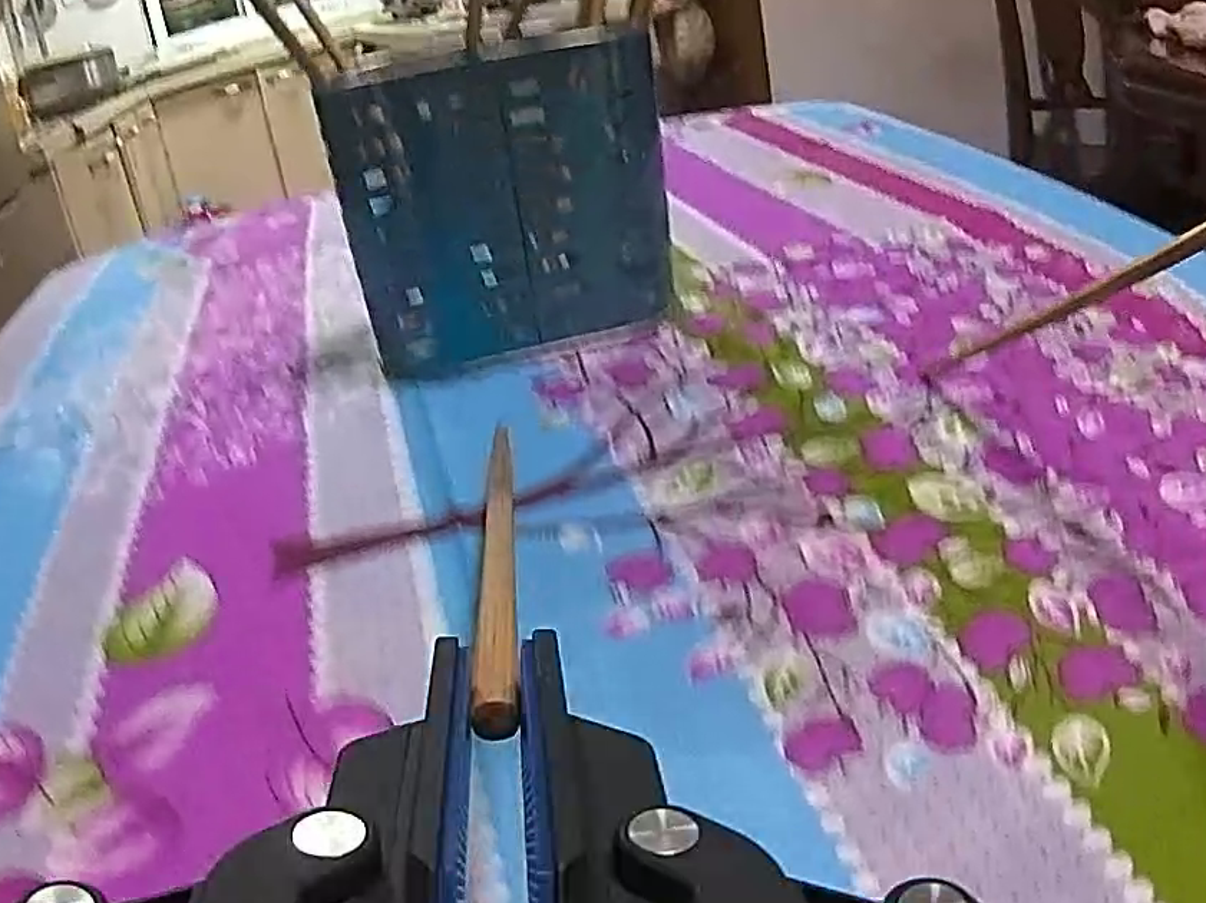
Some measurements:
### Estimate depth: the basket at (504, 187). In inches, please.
14.4 in

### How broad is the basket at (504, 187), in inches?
5.7 in

